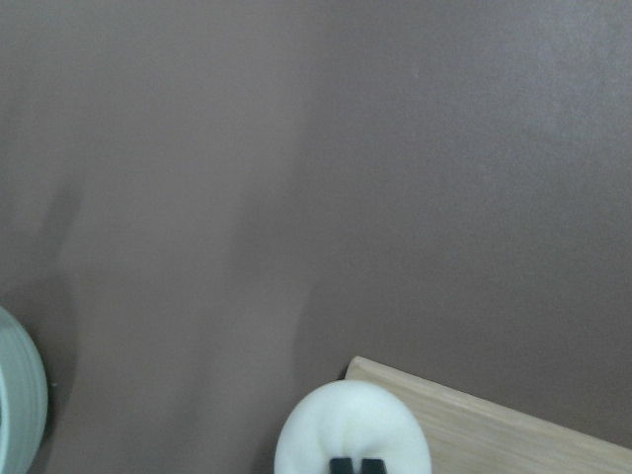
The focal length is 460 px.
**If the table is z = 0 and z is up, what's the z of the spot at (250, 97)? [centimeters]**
It's 0.0 cm up.

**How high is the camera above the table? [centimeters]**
It's 23.6 cm up.

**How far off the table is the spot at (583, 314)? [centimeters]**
Its height is 0.0 cm.

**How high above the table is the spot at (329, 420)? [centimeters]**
Its height is 6.2 cm.

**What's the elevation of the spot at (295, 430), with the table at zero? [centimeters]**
Its height is 6.2 cm.

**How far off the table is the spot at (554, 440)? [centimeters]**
Its height is 1.7 cm.

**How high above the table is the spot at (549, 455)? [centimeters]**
Its height is 1.7 cm.

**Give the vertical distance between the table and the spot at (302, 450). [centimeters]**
Its height is 6.6 cm.

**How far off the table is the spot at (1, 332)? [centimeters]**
It's 4.6 cm up.

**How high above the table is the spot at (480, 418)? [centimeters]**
Its height is 1.7 cm.

